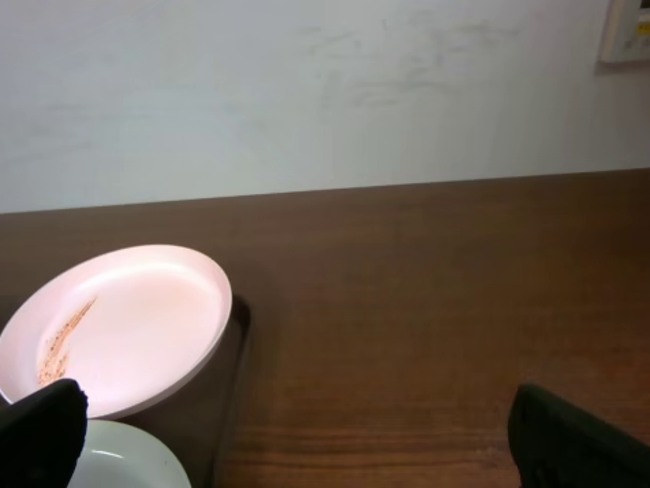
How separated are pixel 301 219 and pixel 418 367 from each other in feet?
0.892

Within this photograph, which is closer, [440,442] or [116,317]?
[440,442]

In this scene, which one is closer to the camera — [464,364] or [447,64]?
[464,364]

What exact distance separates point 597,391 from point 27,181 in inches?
28.06

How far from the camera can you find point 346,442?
27.9 cm

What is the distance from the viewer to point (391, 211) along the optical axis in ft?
1.839

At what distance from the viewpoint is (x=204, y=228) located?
1.793ft

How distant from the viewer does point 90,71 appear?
0.542 meters

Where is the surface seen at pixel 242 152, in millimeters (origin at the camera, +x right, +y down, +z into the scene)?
(-114, -125, 601)

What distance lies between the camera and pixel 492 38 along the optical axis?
0.536m

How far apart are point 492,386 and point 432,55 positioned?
0.401 m

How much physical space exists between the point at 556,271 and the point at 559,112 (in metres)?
0.261

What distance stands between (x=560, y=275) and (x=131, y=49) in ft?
1.776

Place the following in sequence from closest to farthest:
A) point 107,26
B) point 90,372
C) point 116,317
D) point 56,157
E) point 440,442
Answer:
1. point 440,442
2. point 90,372
3. point 116,317
4. point 107,26
5. point 56,157

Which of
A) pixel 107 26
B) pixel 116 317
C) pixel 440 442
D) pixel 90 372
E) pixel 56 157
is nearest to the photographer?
pixel 440 442

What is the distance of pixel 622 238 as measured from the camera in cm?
47.0

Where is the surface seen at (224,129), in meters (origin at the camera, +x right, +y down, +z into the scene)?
(-0.135, -0.154, 0.585)

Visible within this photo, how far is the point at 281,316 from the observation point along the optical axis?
38.9 centimetres

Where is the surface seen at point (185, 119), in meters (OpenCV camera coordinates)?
(-0.187, -0.166, 0.577)

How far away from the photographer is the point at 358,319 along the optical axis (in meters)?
0.383

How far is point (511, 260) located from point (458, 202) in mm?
137

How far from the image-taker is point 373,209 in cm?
56.4

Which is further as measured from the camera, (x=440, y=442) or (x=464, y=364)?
(x=464, y=364)
